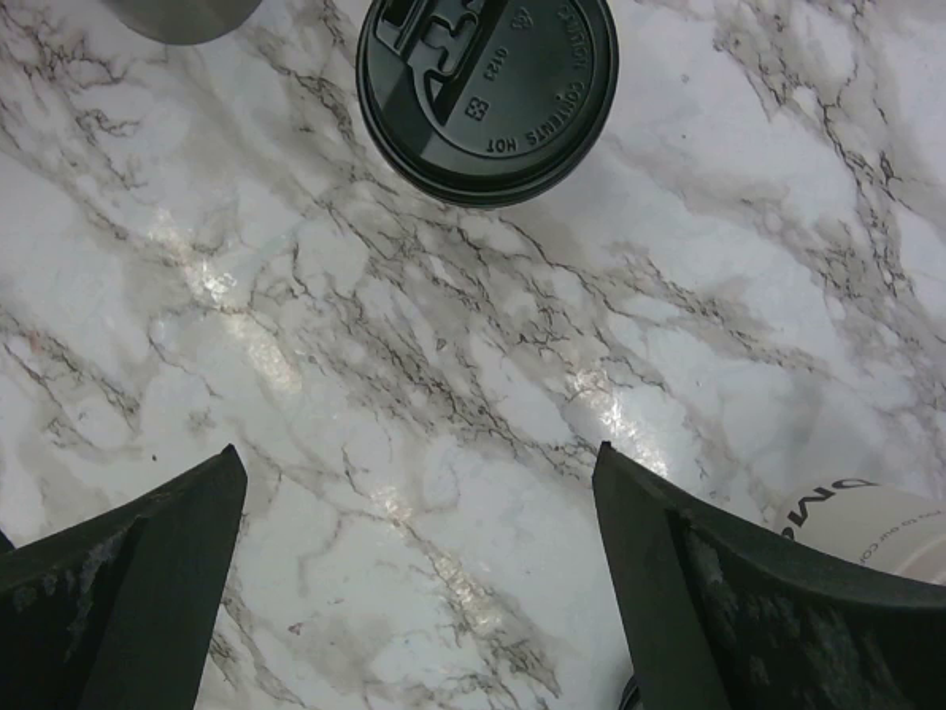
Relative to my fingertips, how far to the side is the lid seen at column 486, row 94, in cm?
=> right: 2.2
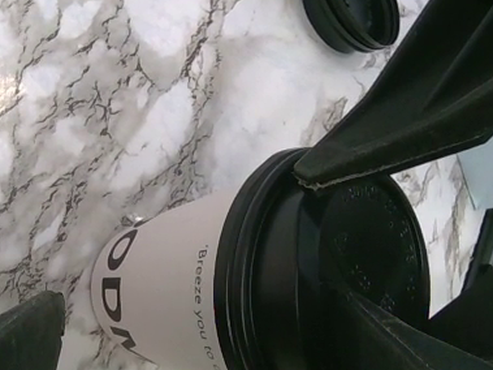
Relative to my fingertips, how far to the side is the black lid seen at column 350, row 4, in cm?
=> right: 10.4
